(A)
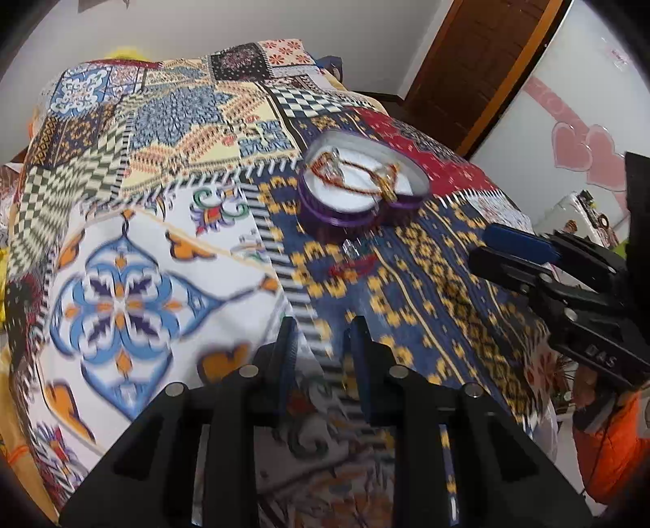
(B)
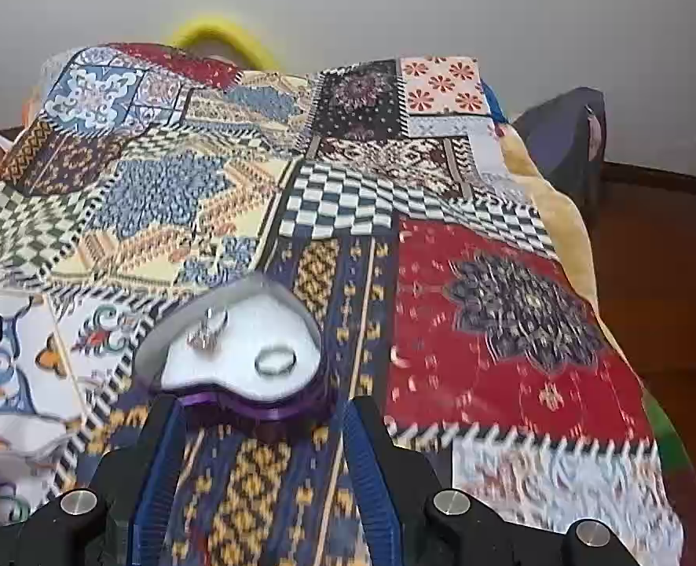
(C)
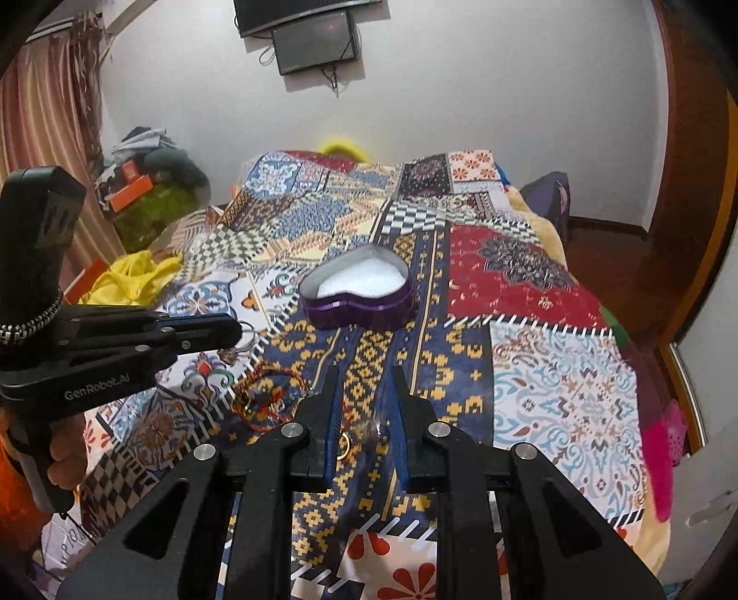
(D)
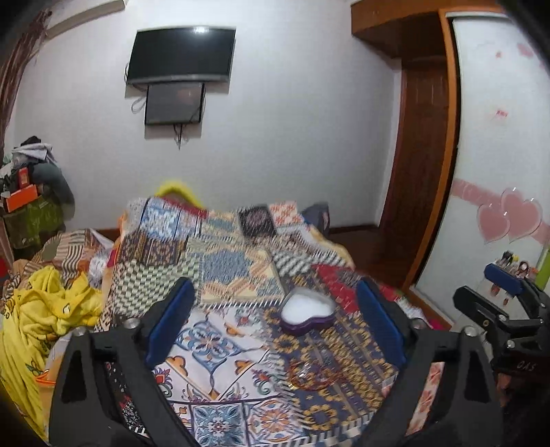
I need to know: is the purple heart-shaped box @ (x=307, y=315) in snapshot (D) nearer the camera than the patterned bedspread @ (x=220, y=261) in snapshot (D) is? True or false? true
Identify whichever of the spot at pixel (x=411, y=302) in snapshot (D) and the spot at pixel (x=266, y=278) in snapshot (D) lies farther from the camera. The spot at pixel (x=411, y=302) in snapshot (D), by depth.
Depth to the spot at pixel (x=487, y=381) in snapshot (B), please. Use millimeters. 245 mm from the camera.
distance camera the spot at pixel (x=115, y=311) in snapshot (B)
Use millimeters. The spot at pixel (x=115, y=311) in snapshot (B) sits about 304 mm away.
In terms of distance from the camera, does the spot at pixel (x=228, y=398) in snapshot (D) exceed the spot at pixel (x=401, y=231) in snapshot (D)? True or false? false
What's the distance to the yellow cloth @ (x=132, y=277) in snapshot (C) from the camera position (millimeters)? The camera is 557 mm from the yellow cloth @ (x=132, y=277) in snapshot (C).
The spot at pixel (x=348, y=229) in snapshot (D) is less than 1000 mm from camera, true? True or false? false
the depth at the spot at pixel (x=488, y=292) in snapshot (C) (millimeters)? About 233 mm from the camera.
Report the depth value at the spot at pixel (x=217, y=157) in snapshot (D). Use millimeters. I'd estimate 1417 mm.
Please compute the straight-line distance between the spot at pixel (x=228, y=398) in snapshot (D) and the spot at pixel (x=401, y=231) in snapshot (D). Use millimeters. Around 2167 mm, point to point.
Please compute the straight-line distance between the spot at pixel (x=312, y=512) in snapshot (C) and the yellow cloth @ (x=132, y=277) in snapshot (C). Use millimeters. 731 mm
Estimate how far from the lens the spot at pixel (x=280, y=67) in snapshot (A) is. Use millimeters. Depth: 479 mm.
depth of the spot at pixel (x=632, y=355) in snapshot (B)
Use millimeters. The camera is 1064 mm from the spot at pixel (x=632, y=355) in snapshot (B).
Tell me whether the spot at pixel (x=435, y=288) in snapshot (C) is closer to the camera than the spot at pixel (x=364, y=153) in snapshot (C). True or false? true
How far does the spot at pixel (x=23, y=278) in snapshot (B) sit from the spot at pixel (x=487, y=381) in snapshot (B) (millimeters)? approx 333 mm
